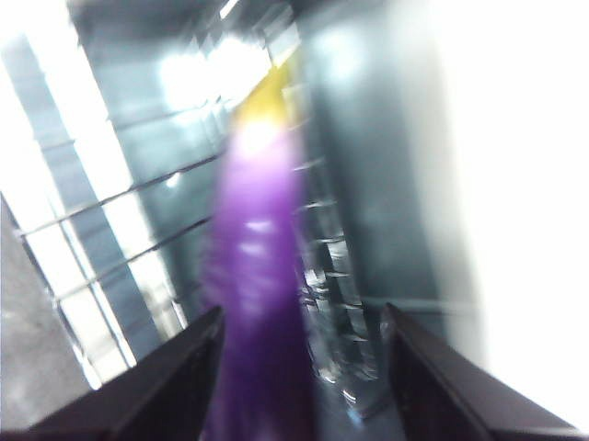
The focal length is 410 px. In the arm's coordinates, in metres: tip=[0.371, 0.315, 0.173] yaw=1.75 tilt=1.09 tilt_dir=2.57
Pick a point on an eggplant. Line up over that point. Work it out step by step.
Eggplant: at (259, 304)
Where the gripper would land: (230, 323)
Error right in the picture ≈ 0.006 m
Error up in the picture ≈ 0.007 m
Picture right, in the arm's axes = (cos(yaw), sin(yaw)) = (cos(1.75), sin(1.75)) = (-0.178, 0.984)
Picture up, in the arm's axes = (-sin(yaw), cos(yaw)) = (-0.984, -0.178)
Move = error right · picture right + error up · picture up = 0.006 · (-0.178, 0.984) + 0.007 · (-0.984, -0.178) = (-0.008, 0.005) m
New position = tip + move = (0.371, 0.315) + (-0.008, 0.005) = (0.363, 0.320) m
Distance to move = √((-0.008)² + 0.005²) = 0.009 m
Lined up before the move (within 0.02 m)? 0.009 < 0.02, so yes
